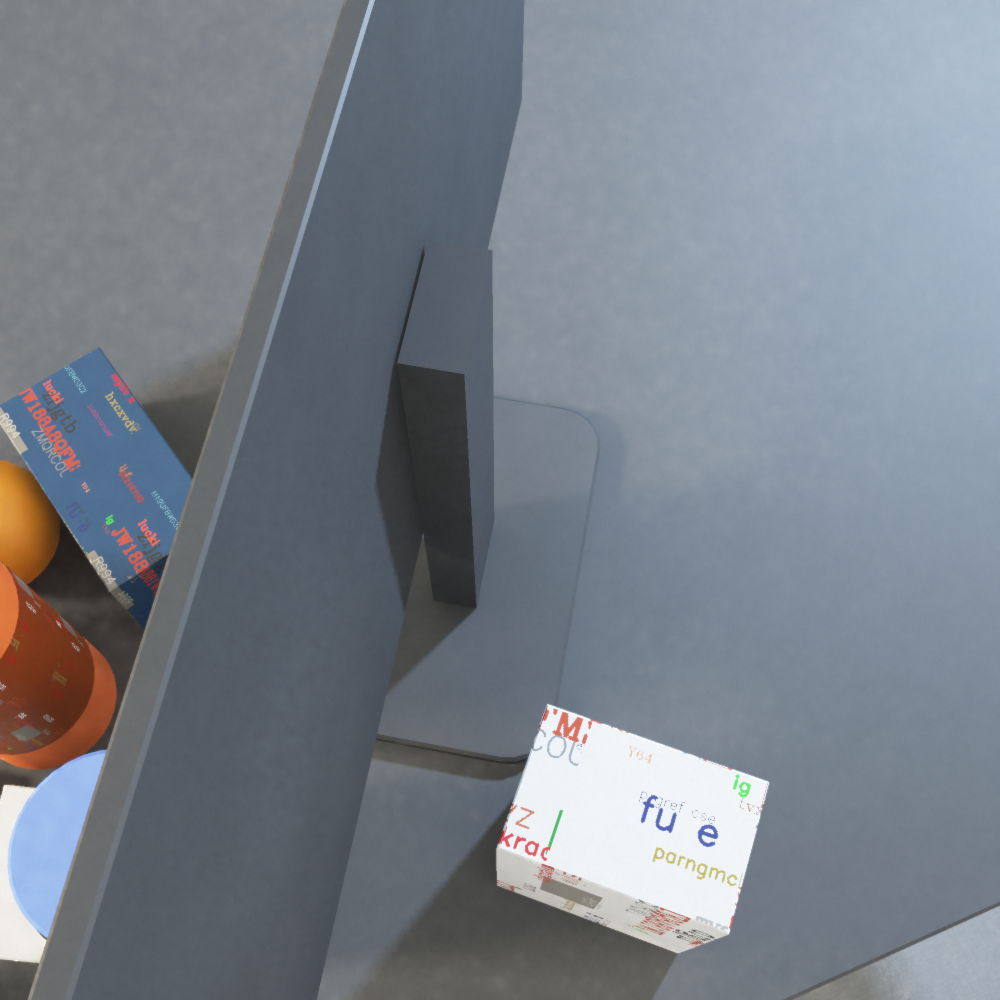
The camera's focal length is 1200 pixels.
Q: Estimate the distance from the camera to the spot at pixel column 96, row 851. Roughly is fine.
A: 0.23 m or so.
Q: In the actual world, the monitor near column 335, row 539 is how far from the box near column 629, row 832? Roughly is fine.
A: Estimated: 0.20 m.
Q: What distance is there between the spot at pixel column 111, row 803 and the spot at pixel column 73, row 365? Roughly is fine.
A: Close to 0.49 m.
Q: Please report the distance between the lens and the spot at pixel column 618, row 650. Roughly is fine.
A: Roughly 0.68 m.
